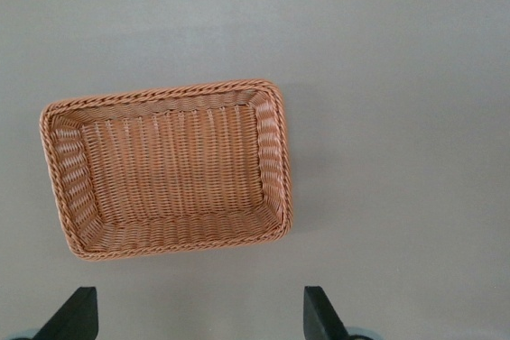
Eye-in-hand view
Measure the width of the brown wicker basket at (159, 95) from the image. The brown wicker basket at (159, 95): about 24.1 cm.
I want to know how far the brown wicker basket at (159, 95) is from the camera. It's 48.4 cm away.
